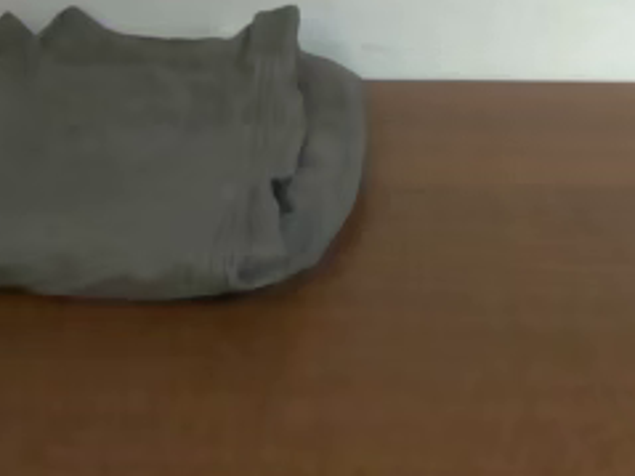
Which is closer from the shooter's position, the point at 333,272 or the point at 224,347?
the point at 224,347

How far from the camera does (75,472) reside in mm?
329

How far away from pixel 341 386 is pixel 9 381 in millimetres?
138

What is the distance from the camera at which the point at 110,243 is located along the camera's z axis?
1.358 ft

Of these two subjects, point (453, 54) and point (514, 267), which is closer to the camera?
point (514, 267)

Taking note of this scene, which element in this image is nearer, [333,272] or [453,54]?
[333,272]

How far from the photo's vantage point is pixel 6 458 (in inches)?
13.23

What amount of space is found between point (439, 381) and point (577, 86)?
1.062 ft

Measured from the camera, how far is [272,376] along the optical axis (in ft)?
1.20

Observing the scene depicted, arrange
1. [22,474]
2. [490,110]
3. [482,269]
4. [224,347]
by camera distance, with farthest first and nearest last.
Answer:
[490,110] → [482,269] → [224,347] → [22,474]

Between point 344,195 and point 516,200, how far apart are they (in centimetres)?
10.1

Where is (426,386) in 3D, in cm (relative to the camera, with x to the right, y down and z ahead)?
(4.5, 6.0, 35.5)

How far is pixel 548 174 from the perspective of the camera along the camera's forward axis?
49.6cm

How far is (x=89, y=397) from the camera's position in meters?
0.36

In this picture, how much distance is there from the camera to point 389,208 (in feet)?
1.55

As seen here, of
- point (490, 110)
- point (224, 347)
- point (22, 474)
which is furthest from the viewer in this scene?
point (490, 110)

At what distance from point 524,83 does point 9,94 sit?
1.140 feet

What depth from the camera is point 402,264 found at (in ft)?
1.40

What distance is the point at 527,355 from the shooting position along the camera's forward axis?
369 mm

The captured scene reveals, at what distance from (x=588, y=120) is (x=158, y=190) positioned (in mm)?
285

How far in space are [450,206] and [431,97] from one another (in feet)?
0.47

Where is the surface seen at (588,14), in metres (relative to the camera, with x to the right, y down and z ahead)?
(0.190, -0.156, 0.581)

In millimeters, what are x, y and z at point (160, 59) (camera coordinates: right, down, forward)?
(-104, -120, 583)
